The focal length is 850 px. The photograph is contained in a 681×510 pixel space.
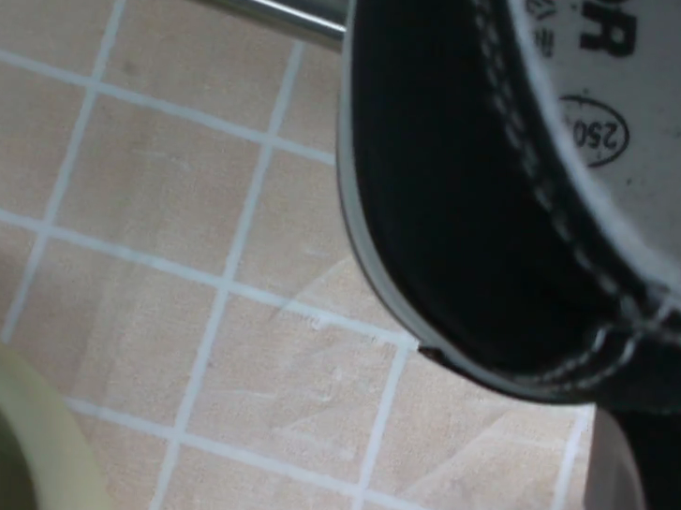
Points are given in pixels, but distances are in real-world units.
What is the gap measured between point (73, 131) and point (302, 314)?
0.078 metres

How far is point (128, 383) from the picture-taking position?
0.219 metres

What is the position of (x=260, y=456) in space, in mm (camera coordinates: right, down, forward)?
(-21, 53, 222)

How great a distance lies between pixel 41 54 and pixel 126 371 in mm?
88

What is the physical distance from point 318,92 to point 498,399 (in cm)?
9.4

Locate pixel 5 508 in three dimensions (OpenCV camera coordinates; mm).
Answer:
(-77, 58, 194)

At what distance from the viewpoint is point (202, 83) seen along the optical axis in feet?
0.743

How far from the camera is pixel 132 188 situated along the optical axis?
223 mm

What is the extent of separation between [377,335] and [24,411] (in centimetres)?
8.9

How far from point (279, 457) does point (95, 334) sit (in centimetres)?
5.8

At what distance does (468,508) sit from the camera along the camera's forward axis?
0.734 feet

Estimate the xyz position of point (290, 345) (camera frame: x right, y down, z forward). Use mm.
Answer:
(-13, 24, 223)

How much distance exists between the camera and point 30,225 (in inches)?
8.59

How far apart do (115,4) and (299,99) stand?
0.056m

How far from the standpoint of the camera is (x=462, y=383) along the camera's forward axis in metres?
0.226

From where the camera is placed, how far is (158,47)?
228 millimetres

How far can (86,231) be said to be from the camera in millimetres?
220

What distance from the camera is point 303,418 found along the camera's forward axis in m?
0.223
